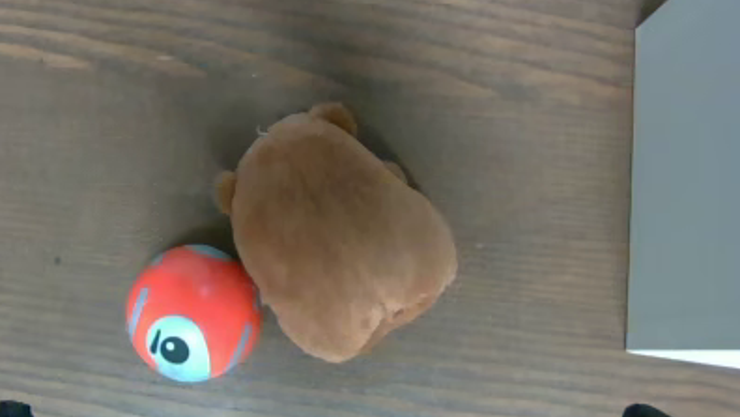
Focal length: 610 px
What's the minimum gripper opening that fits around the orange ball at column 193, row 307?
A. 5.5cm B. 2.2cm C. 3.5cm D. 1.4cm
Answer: A
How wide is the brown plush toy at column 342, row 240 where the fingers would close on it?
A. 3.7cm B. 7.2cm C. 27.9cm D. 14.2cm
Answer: B
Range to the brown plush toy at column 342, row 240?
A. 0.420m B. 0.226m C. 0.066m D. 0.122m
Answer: B
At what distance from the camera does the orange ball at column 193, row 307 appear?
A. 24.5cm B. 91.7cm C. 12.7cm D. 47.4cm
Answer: A
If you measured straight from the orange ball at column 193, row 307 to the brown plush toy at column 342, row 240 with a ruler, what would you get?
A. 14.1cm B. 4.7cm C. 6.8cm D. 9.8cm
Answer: C
